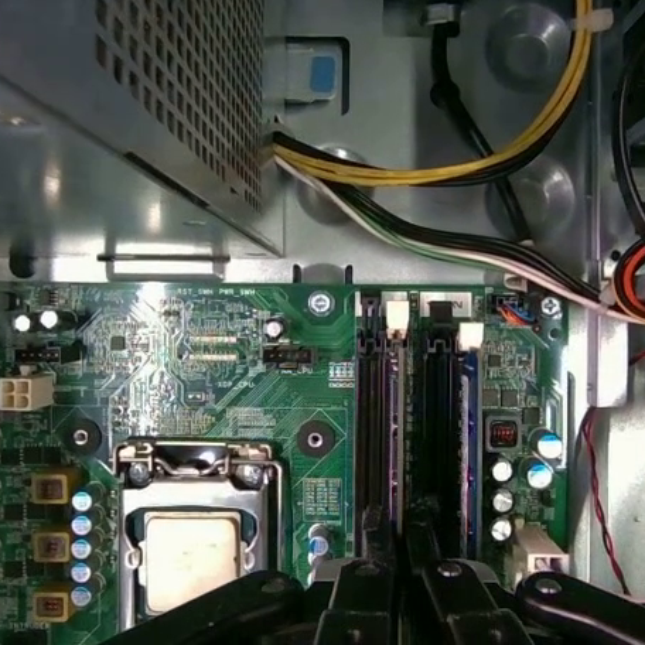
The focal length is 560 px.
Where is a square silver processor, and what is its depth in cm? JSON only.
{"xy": [191, 546], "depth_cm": 17.2}
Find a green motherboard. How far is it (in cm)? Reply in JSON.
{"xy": [38, 376], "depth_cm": 17.1}
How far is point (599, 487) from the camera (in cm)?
18.9
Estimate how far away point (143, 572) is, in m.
0.173
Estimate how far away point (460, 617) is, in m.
0.093
